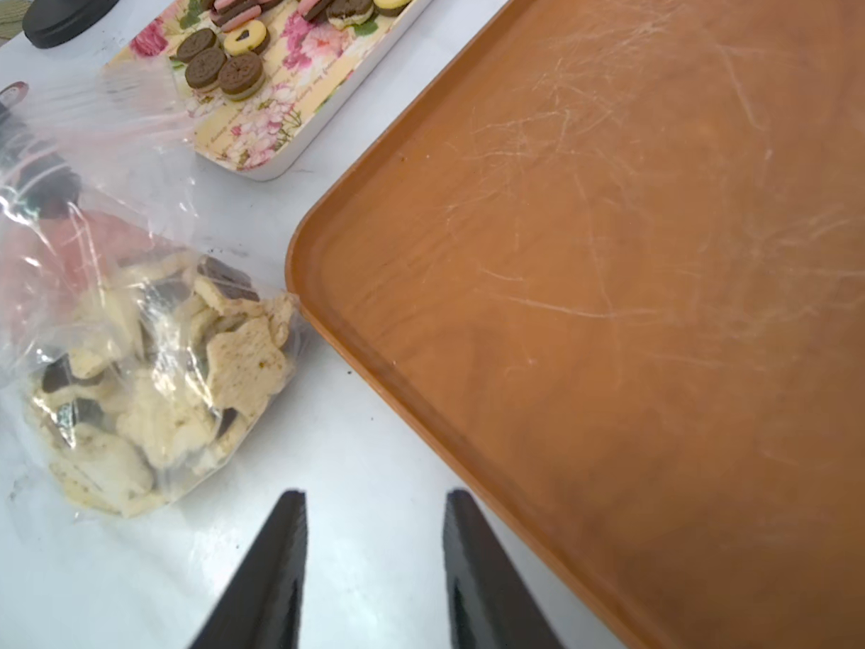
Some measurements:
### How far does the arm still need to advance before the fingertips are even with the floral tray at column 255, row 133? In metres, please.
0.216 meters.

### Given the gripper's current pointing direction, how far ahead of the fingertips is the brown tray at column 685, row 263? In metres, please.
0.080 meters.

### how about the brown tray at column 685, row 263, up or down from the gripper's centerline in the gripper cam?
Up.

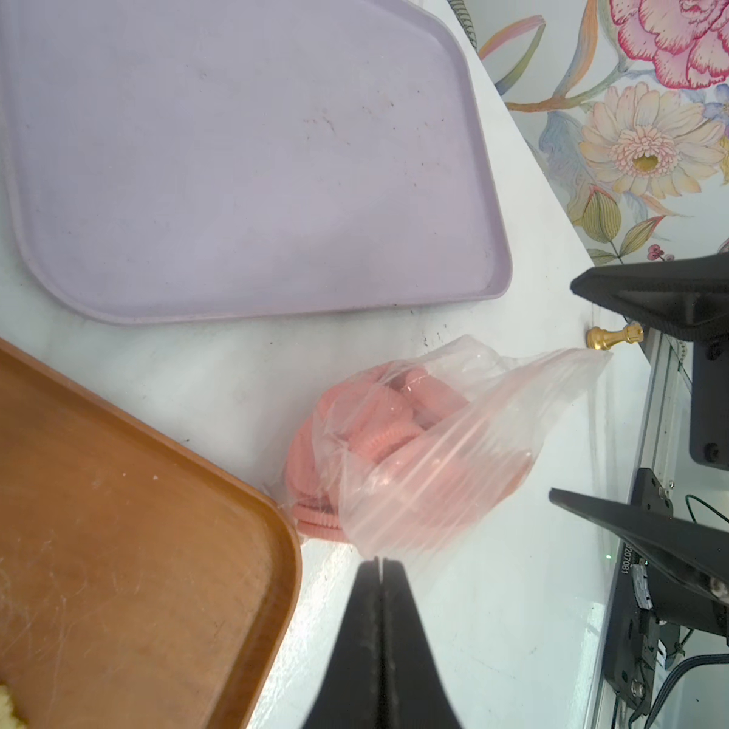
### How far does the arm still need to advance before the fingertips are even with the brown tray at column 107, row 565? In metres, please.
0.040 meters.

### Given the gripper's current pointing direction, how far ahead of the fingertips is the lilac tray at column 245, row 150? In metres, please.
0.176 meters.

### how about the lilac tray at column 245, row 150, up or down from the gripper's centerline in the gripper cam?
Up.

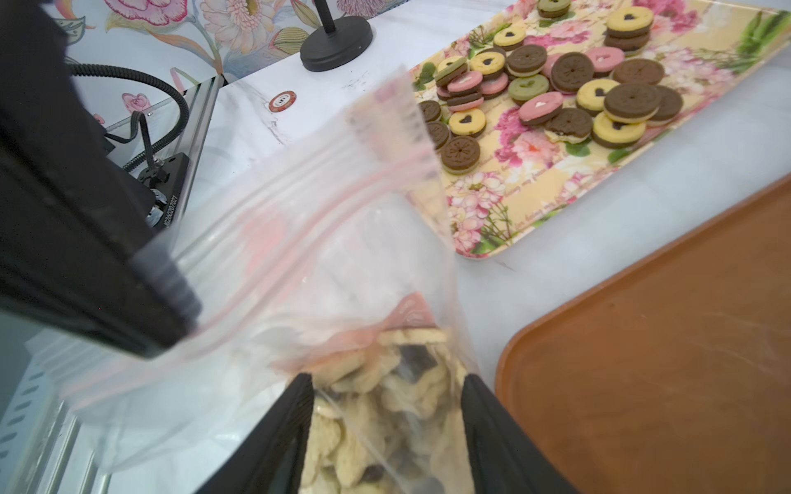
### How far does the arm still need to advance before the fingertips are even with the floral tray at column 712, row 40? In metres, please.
0.200 meters.

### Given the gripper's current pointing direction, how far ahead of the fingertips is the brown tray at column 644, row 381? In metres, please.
0.024 meters.

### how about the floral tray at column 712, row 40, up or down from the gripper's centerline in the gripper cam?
Up.

